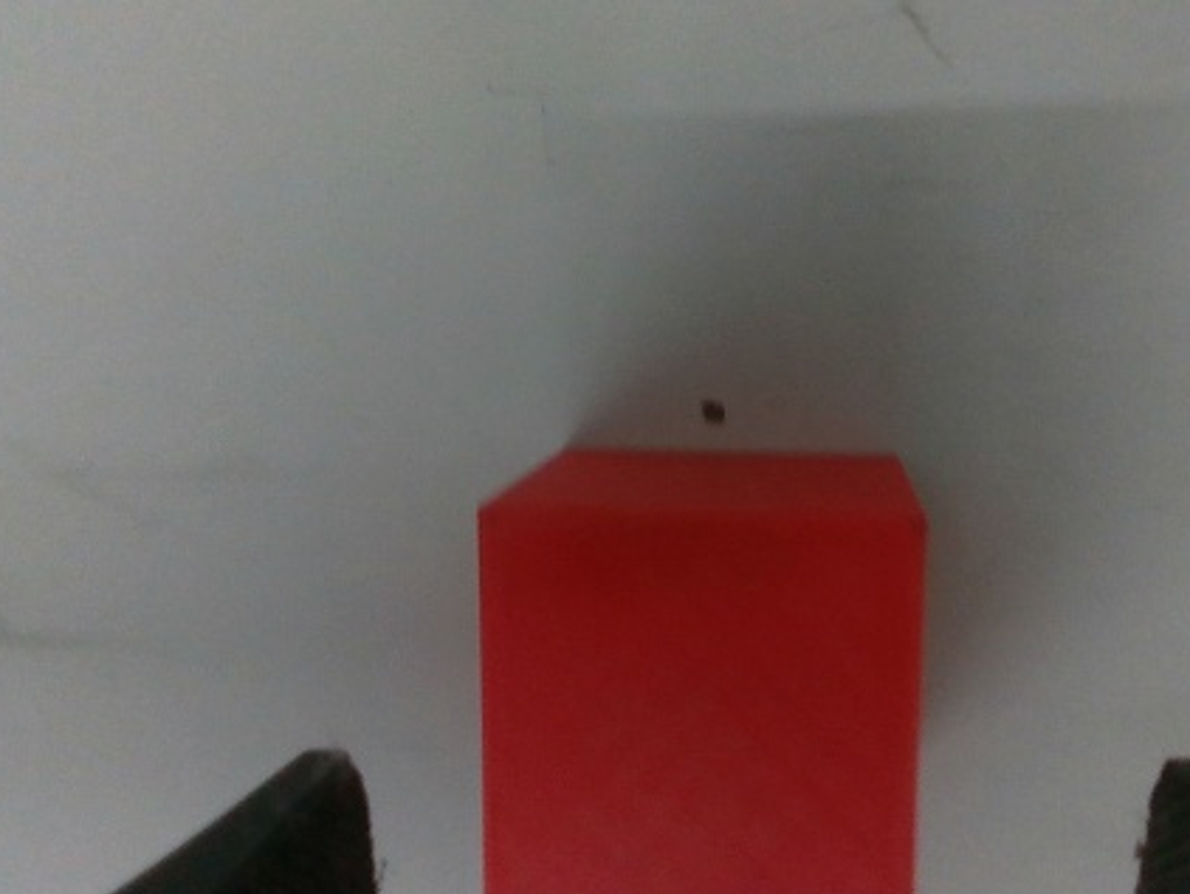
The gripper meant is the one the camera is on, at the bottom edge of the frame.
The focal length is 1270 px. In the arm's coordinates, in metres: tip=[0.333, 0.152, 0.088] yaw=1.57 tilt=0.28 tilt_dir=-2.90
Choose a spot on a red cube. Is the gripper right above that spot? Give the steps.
Red cube: at (700, 579)
Spot straight below the gripper: (751, 781)
Gap right in the picture ≈ -0.005 m
Gap up in the picture ≈ 0.023 m
Picture right, in the arm's axes = (cos(yaw), sin(yaw)) = (cos(1.57), sin(1.57)) = (0.001, 1.000)
Picture up, in the arm's axes = (-sin(yaw), cos(yaw)) = (-1.000, 0.001)
Move = gap right × picture right + gap up × picture up = -0.005 × (0.001, 1.000) + 0.023 × (-1.000, 0.001) = (-0.023, -0.005) m
Target = tip + move = (0.333, 0.152) + (-0.023, -0.005) = (0.310, 0.147) m
Length of the move = √((-0.023)² + (-0.005)²) = 0.024 m
Lined up (within 0.02 m)? 0.024 ≥ 0.02, so no
